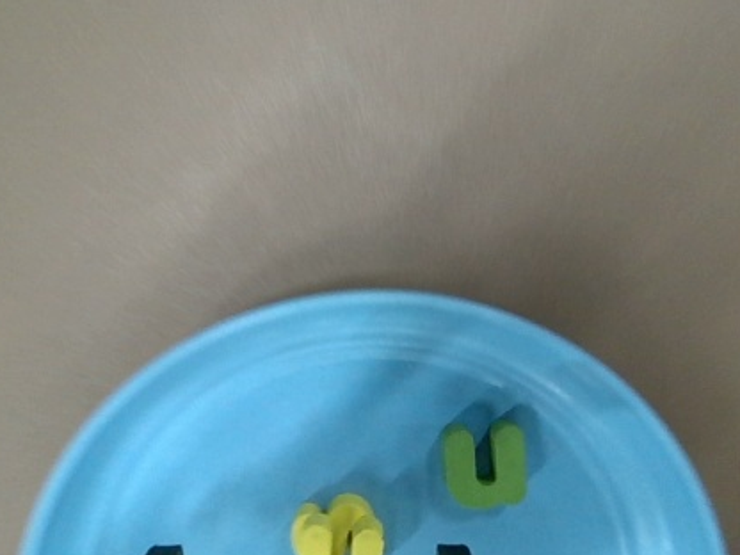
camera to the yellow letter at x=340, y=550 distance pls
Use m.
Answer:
0.190m.
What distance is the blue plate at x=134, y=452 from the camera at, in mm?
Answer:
186mm.
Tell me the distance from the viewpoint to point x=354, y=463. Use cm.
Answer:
19.7cm.
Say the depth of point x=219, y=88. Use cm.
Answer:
19.4cm.
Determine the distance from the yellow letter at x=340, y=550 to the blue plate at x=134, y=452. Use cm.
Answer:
6.4cm.
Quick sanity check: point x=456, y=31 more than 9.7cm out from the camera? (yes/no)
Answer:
Yes.
